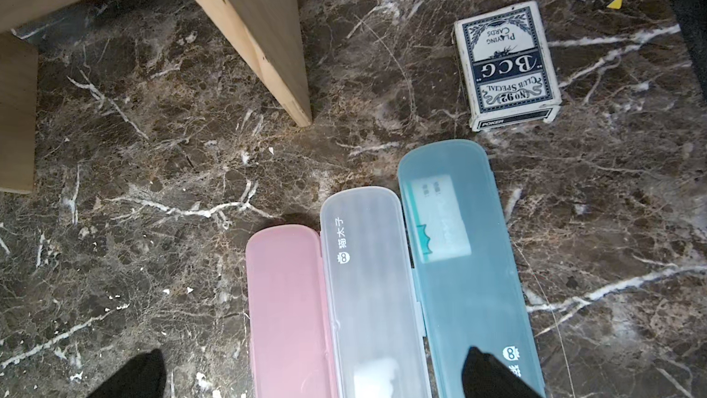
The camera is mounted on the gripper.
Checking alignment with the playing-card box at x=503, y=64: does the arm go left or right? Right.
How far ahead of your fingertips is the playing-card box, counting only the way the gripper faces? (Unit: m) 0.221 metres.
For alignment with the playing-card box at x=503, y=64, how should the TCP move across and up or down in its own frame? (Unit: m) 0.164 metres right, then 0.058 metres up.
